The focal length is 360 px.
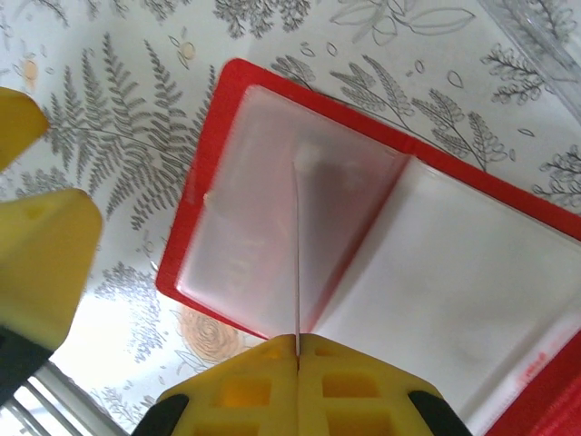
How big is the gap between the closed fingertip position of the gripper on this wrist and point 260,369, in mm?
23

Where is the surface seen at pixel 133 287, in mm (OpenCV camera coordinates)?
(-95, 41, 210)

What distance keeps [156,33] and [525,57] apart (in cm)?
16.0

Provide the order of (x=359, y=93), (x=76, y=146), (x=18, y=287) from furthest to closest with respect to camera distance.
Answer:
(x=76, y=146) > (x=359, y=93) > (x=18, y=287)

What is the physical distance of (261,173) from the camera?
14.6 cm

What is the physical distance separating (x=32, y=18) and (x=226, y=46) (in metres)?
0.143

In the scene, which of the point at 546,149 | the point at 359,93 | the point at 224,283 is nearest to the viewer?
the point at 546,149

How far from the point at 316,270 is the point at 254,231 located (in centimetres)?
3.1

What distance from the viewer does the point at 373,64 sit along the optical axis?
0.133 m

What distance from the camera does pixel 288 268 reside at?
0.148 metres

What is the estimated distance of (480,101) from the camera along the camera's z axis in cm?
12.0

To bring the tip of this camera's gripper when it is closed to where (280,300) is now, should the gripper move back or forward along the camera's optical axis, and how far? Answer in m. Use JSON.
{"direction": "forward", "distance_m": 0.060}

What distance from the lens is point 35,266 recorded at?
83 millimetres

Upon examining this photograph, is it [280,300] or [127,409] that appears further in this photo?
[127,409]

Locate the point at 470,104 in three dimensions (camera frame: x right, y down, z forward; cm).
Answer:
(6.1, -3.9, 12.1)

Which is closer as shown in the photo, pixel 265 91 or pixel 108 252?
pixel 265 91

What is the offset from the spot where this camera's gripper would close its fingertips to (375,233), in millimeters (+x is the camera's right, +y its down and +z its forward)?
(30, -29, 43)

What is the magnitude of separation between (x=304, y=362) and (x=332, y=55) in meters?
0.115

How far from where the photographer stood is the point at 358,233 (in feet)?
0.453

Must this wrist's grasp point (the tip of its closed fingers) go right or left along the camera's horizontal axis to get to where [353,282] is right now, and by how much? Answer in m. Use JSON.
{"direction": "right", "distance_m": 0.023}

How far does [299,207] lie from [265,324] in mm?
55

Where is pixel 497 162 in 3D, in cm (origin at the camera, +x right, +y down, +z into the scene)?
(7.0, -1.9, 12.1)

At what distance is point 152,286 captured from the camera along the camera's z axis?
203mm

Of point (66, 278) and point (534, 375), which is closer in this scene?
point (66, 278)

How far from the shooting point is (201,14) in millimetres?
161

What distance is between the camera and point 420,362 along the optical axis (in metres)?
0.139

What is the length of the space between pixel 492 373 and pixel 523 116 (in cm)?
9.0
